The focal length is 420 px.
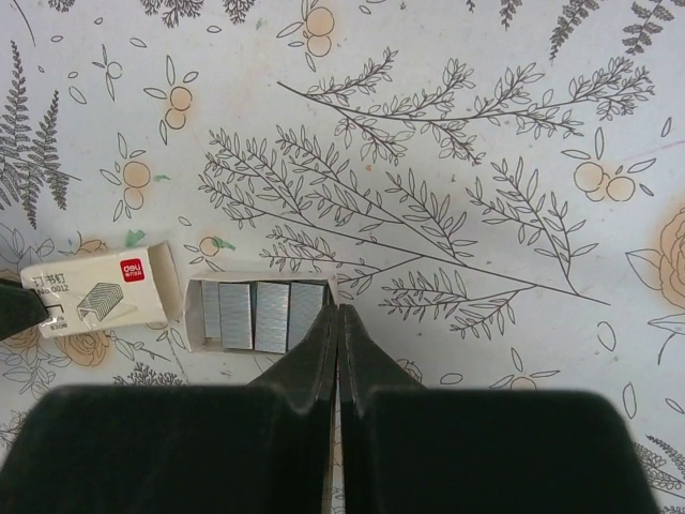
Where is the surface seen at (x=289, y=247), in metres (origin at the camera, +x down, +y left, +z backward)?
(-0.005, 0.021, -0.163)

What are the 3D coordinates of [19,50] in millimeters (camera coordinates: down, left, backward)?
(-88, 136, -175)

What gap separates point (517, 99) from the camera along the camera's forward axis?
0.448 ft

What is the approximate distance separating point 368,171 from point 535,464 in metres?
0.13

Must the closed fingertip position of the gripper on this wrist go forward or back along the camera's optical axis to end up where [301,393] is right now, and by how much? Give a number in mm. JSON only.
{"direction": "back", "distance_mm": 75}

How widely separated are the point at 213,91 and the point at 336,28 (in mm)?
52

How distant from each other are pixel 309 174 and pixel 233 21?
0.204 feet

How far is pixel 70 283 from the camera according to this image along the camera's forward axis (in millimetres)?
162

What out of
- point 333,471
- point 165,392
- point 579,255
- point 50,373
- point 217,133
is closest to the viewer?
point 165,392

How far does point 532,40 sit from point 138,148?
15.0 centimetres

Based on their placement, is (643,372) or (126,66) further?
(126,66)

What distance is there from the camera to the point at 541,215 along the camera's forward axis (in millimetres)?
141

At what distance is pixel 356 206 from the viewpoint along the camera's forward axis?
0.15 m

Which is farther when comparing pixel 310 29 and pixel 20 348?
pixel 20 348

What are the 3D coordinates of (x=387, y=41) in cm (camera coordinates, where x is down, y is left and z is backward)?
(-7.5, -1.5, -14.2)

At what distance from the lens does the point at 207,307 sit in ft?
0.56

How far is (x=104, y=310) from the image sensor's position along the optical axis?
16.3 cm

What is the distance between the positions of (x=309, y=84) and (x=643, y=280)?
13.2 centimetres

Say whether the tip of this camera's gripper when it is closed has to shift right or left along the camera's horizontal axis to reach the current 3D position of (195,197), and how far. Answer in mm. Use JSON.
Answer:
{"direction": "left", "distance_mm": 58}

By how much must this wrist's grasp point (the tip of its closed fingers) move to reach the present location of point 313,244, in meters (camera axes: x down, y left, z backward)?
(-0.026, 0.010, -0.011)

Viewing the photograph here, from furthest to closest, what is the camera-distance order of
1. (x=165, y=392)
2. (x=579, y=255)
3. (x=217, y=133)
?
(x=217, y=133) → (x=579, y=255) → (x=165, y=392)

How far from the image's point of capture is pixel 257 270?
0.17m

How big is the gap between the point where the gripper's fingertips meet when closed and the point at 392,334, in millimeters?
24

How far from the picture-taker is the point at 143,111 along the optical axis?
0.548 feet

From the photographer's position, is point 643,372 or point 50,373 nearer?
point 643,372

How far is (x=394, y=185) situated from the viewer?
0.15 m

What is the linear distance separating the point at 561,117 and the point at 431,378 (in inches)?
3.98
